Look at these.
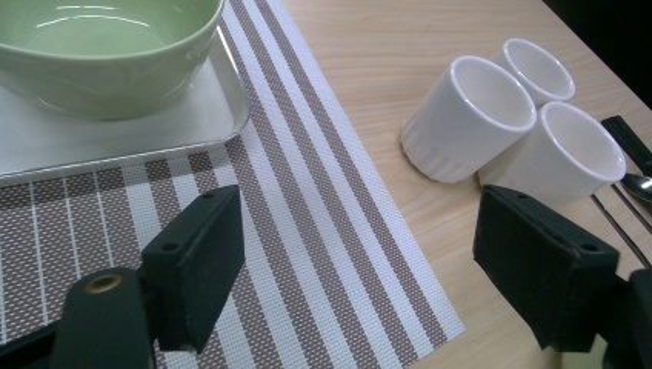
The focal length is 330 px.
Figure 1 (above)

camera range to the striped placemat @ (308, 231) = 19.3 cm
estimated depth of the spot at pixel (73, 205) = 15.9 cm
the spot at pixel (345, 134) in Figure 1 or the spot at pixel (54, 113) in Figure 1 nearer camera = the spot at pixel (54, 113) in Figure 1
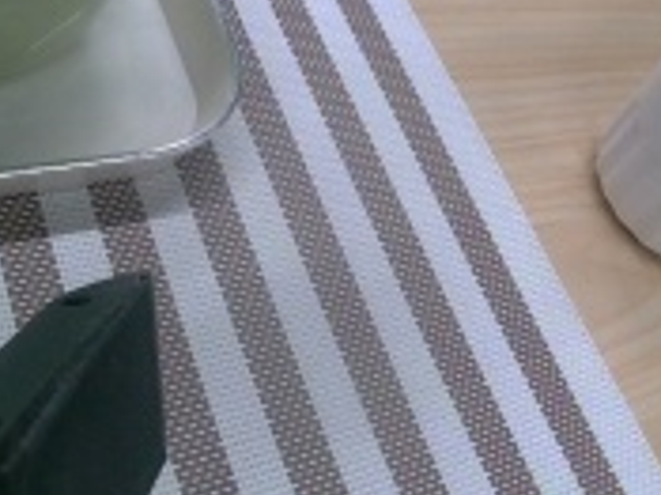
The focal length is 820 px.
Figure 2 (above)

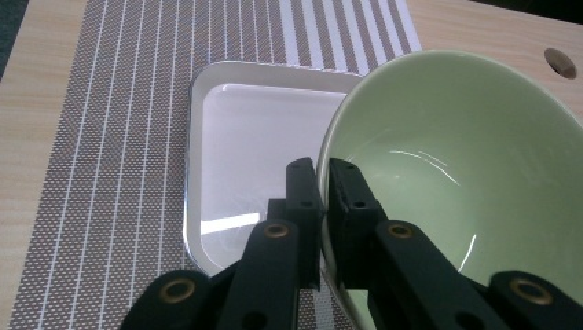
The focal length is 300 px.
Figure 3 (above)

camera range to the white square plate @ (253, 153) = 20.7 cm
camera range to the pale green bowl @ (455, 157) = 17.6 cm
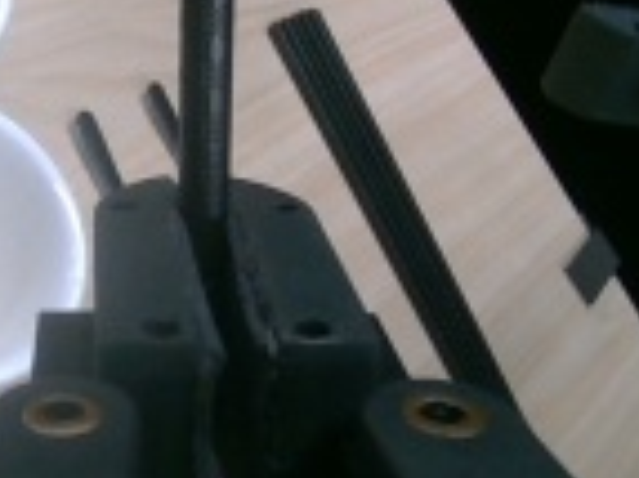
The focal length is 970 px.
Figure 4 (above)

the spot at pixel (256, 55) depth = 38.0 cm
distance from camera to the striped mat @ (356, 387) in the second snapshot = 19.1 cm
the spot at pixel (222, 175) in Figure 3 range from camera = 19.4 cm
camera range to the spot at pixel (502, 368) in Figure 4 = 41.6 cm
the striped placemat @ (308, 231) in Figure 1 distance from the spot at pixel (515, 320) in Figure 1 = 14.4 cm
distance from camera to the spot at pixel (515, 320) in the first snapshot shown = 21.0 cm
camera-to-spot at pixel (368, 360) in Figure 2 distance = 19.6 cm
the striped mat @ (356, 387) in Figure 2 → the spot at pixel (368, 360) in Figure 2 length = 0.8 cm
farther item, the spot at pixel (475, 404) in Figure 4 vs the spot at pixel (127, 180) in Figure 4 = the spot at pixel (127, 180) in Figure 4
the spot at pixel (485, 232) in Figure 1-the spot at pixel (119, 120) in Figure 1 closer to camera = the spot at pixel (485, 232) in Figure 1
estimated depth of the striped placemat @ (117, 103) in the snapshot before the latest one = 19.7 cm
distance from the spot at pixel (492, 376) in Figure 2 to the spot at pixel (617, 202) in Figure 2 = 7.2 cm
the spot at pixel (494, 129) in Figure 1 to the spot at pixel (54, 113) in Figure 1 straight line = 24.3 cm
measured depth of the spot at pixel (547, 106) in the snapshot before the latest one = 13.5 cm
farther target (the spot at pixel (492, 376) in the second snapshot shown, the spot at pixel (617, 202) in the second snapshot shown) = the spot at pixel (617, 202) in the second snapshot shown
